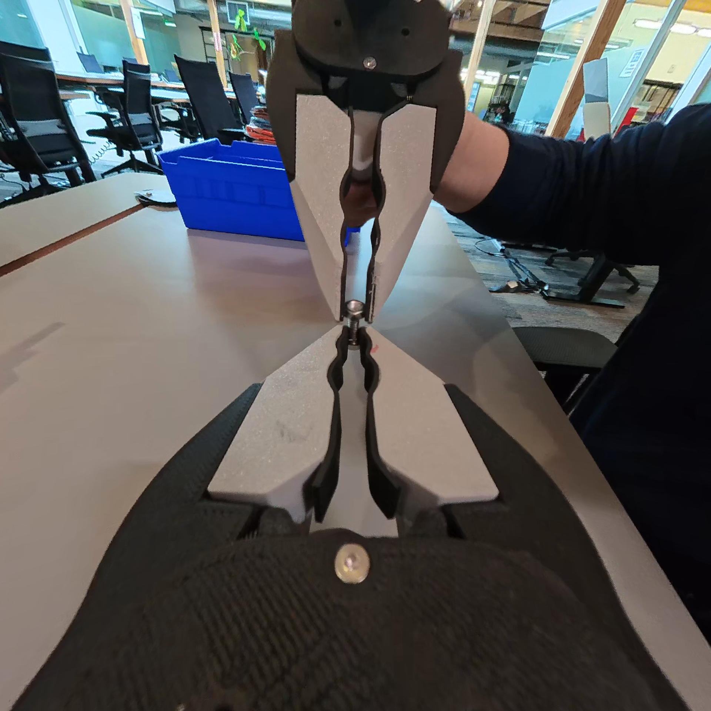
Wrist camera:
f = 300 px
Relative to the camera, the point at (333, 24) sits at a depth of 13.3 cm.
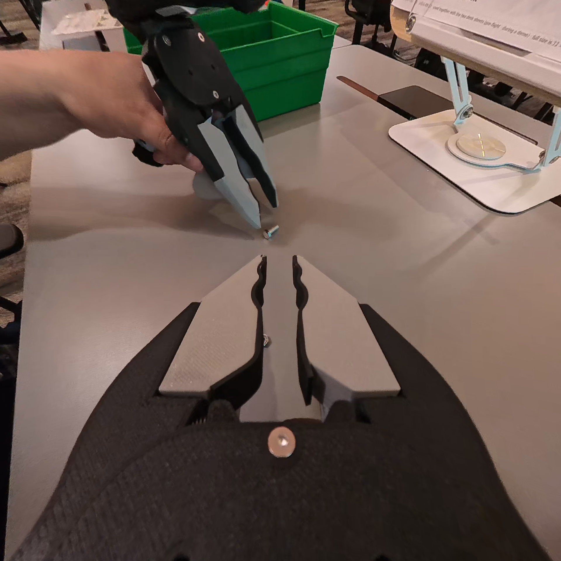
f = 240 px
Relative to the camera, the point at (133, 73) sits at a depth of 18.7 cm.
